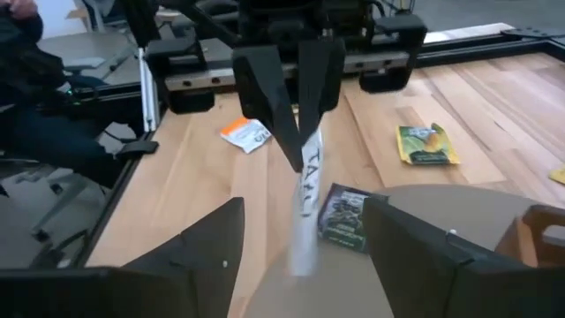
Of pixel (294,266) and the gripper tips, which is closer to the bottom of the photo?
pixel (294,266)
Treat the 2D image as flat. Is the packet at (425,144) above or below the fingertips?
above
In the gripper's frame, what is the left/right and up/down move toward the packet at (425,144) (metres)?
right: 0.176, down: 0.055
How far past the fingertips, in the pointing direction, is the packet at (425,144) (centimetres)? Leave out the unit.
25.9
